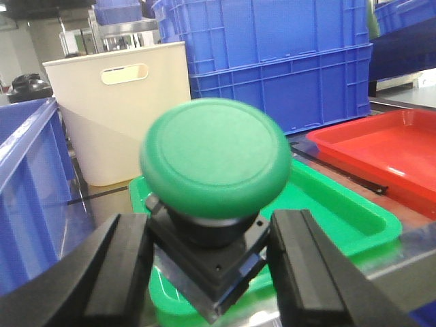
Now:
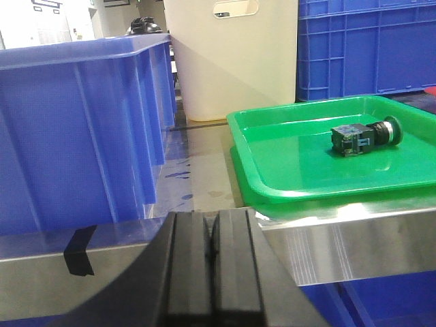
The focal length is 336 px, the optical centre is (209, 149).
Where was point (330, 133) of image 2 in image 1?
hidden
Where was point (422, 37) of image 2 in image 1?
[299, 85]
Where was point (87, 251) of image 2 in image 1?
out of view
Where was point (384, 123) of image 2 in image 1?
hidden
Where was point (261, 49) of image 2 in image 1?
[156, 110]
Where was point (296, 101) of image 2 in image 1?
hidden
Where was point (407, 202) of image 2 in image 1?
hidden
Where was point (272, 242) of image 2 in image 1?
out of view
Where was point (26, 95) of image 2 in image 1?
out of view
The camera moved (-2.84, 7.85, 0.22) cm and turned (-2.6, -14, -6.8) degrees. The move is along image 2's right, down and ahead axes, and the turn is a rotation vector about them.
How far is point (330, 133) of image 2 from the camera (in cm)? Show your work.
Match in image 1: hidden, so can't triangulate
Depth ≈ 50.3 cm
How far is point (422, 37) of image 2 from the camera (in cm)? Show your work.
Match in image 1: (299, 85)
Lens distortion: small
With the camera's turn undone = (299, 85) rotated by (2.6, 14, 6.8) degrees = (406, 79)
Parallax in y = 79 − 37 = 42 px
Pixels from centre = 79 − 149 = -70 px
Depth = (focal length × move down − pixels from centre × move ahead) / parallax = (336 × 7.85 − (-70) × 0.22) / 42 = (2637.6 − (-15.4)) / 42 = 2653 / 42 = 63.2 cm
